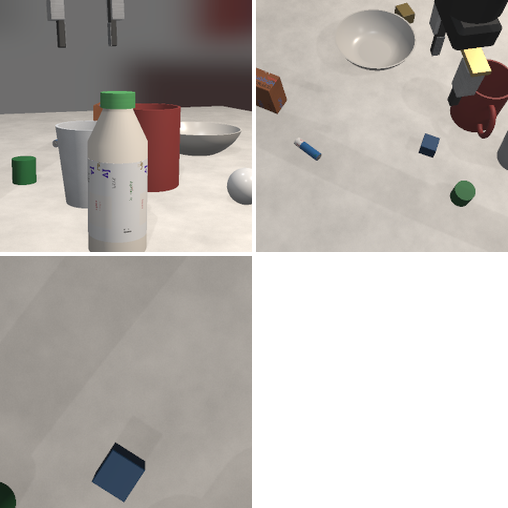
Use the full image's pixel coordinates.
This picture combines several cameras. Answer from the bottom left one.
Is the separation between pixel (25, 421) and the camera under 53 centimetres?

Yes

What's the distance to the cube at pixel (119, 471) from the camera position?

Depth: 30.6 centimetres.

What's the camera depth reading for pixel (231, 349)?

Its depth is about 32.4 centimetres.

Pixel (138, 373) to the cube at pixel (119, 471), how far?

Approximately 7.4 centimetres.

